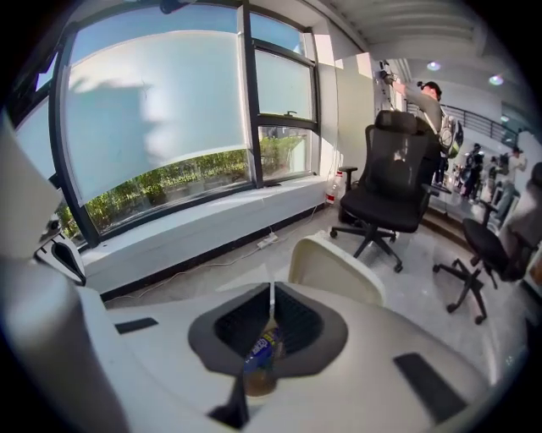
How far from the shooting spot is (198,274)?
83.3 centimetres

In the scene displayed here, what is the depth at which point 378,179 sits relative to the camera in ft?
2.651

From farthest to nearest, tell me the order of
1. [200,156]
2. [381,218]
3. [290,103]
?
[290,103] > [200,156] > [381,218]

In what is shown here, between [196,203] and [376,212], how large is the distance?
51.18 inches

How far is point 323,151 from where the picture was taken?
144.0 centimetres

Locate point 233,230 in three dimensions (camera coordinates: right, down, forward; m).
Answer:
(-0.311, 0.092, 0.975)

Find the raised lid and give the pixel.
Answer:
[334, 270]

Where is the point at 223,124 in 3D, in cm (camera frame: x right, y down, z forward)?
(-42.4, -80.2, 90.4)

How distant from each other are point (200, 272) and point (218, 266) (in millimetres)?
145

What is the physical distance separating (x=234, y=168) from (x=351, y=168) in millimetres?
998

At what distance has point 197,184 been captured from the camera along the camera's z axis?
1.014m

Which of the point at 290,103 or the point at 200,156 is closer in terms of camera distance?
the point at 200,156

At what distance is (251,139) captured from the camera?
1003 mm

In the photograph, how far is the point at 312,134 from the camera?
55.53 inches

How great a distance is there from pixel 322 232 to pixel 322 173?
0.860 m

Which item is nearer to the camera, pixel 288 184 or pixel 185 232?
pixel 185 232

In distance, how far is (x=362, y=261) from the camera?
0.824 metres

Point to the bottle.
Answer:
(260, 351)

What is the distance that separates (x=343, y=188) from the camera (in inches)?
49.04
